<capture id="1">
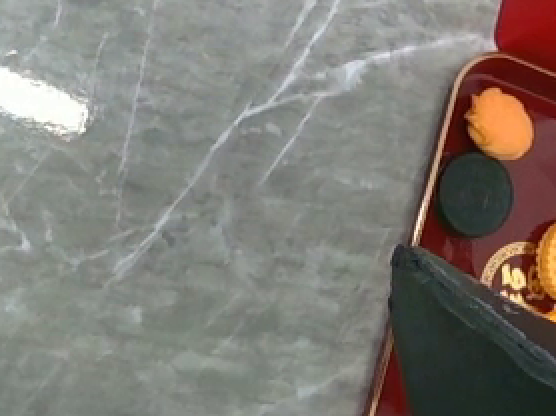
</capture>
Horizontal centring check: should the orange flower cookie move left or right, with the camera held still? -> left
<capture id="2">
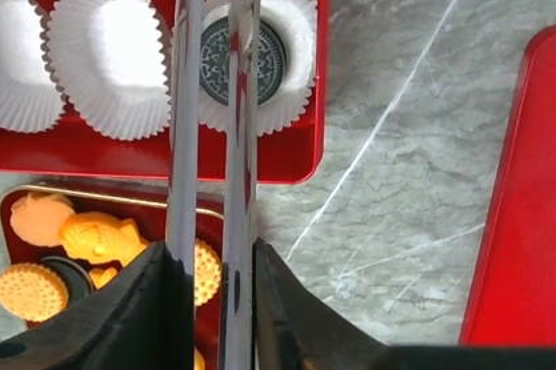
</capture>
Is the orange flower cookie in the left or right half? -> left
